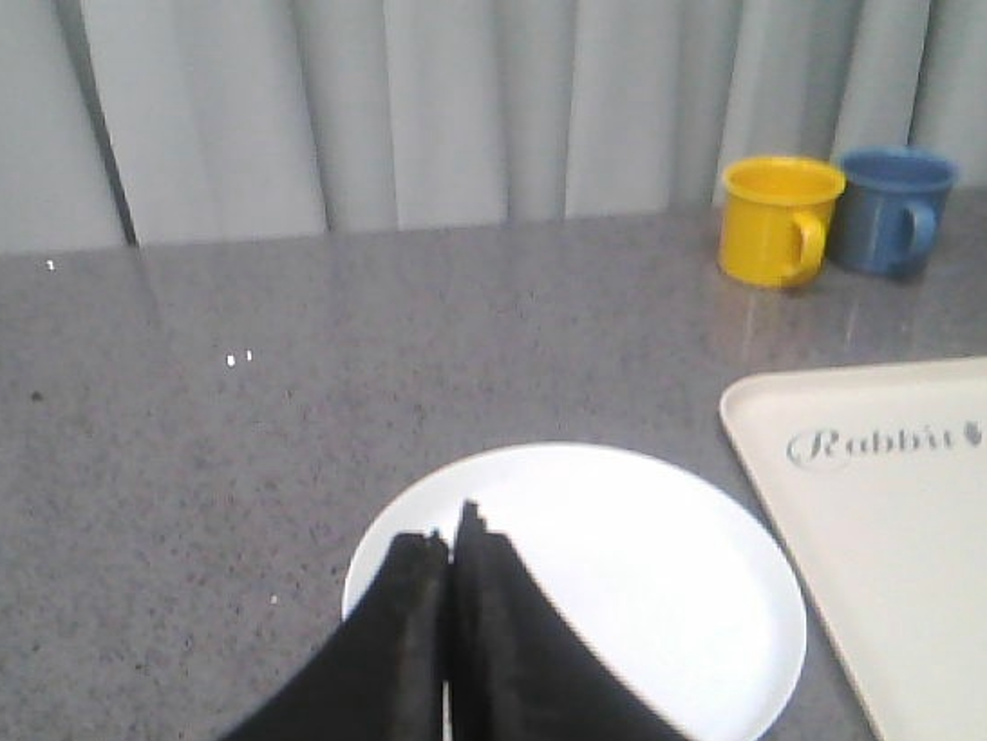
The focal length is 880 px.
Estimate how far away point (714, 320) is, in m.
0.570
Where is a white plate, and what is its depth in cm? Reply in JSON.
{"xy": [660, 570], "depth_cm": 40.1}
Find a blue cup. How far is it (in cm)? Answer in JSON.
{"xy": [890, 208], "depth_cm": 57.4}
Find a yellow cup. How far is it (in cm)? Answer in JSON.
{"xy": [781, 197], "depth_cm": 56.0}
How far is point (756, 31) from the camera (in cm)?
63.4
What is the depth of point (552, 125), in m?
0.681
